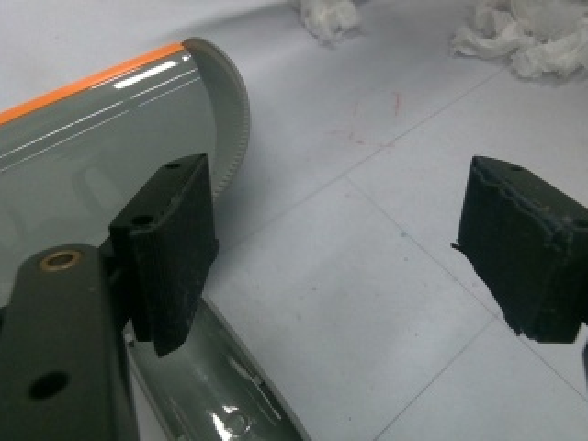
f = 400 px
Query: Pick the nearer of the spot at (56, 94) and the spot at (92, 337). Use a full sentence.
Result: Of the spot at (56, 94) and the spot at (92, 337), the camera is closer to the spot at (92, 337).
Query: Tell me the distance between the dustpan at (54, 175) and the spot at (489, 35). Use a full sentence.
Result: The dustpan at (54, 175) and the spot at (489, 35) sit about 269mm from each other.
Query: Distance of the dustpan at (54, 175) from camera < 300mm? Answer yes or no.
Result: yes
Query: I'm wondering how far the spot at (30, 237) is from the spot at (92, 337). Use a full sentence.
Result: A straight line from the spot at (92, 337) to the spot at (30, 237) would be 148mm long.
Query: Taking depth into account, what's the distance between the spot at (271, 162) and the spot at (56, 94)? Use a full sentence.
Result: The distance separating the spot at (271, 162) and the spot at (56, 94) is roughly 127mm.
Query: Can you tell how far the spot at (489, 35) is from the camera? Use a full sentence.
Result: The distance from the camera to the spot at (489, 35) is 253mm.
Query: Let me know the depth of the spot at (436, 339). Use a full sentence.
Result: From the lens, the spot at (436, 339) is about 151mm away.
